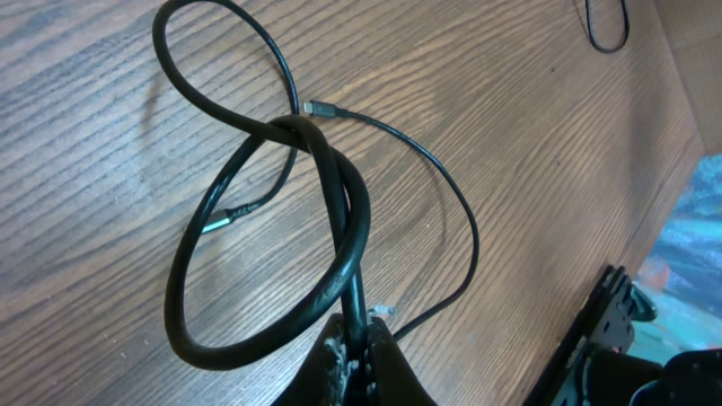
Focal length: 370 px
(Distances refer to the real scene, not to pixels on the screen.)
Operator: How far does the spot at [498, 239] sit from the spot at [44, 193]? Don't use digits.
Robot: Thirty-seven centimetres
Operator: Please report the distance between the lens and the spot at [44, 193]. Don't use digits.
Robot: Twenty centimetres
Operator: Which would the camera see as farther away: the spot at [498, 239] or the spot at [600, 287]?
Robot: The spot at [600, 287]
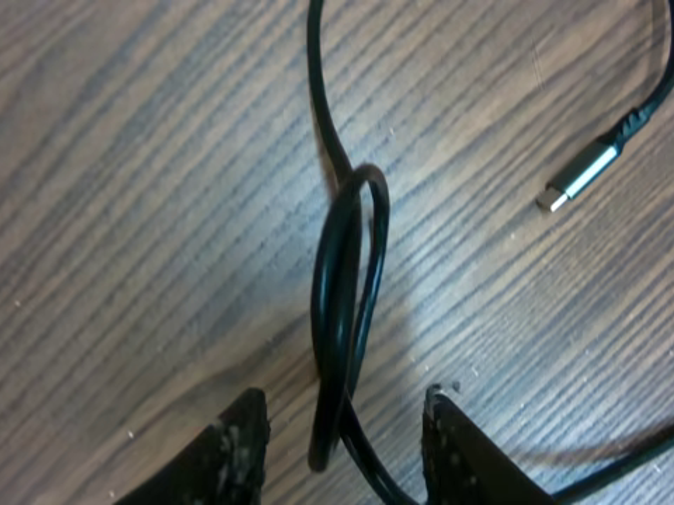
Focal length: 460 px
Operator: How far does the spot at [10, 408] sit from the spot at [417, 309]? Don't use digits.
Robot: Fourteen centimetres
Operator: Please report the distance between the lens and the spot at [250, 326]. Don't use digits.
Robot: Sixteen centimetres
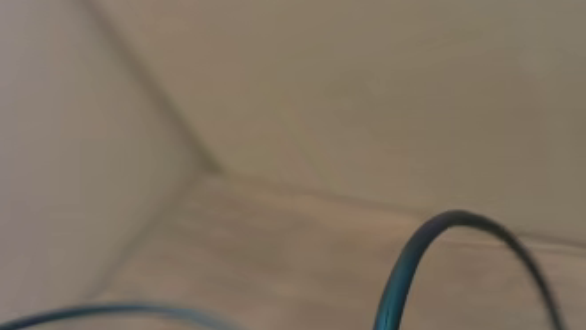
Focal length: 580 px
Operator: How far does the spot at [489, 320] sit from the spot at [357, 68]? Don't use digits.
Robot: Thirty-two centimetres
Operator: Please report the distance between the lens and the spot at [201, 39]. Don't use digits.
Robot: Eighty-two centimetres
